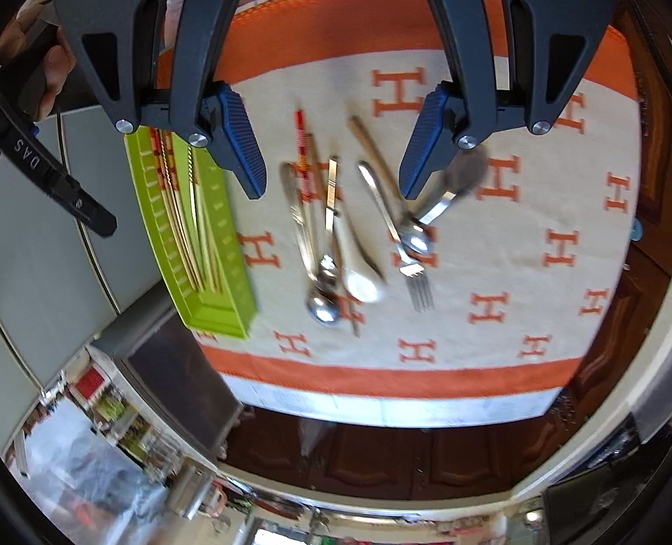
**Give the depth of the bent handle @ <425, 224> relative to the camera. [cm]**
24.2

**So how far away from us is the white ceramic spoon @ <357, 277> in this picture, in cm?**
27.3

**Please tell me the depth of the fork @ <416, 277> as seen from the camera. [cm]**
27.5

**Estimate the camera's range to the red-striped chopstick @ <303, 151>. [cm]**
23.3

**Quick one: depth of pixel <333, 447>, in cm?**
84.9

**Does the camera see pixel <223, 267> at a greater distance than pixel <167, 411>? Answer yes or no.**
no

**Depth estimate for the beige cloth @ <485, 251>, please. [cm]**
24.3

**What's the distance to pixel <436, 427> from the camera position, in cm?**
82.4

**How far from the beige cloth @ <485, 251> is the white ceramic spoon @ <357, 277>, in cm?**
13.7

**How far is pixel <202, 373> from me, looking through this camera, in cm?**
81.7

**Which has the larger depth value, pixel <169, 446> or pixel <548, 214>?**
pixel <169, 446>

